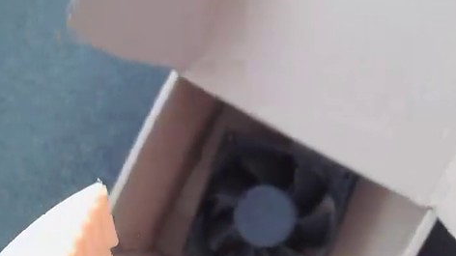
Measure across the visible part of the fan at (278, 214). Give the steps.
Physical span: about 9.1 cm
Edge pixels: (207, 188), (334, 235)
Apparent span = sqrt((334 - 207)^2 + (235 - 188)^2) = 135 px
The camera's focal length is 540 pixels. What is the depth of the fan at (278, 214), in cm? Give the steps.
Distance = focal length * physical span / apparent span = 540 * 9.1 / 135 = 36.4 cm
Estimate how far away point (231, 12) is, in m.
0.29
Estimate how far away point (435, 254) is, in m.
0.35
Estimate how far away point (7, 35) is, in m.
0.45
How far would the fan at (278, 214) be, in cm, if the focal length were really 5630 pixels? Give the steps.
Distance = focal length * physical span / apparent span = 5630 * 9.1 / 135 = 379.5 cm
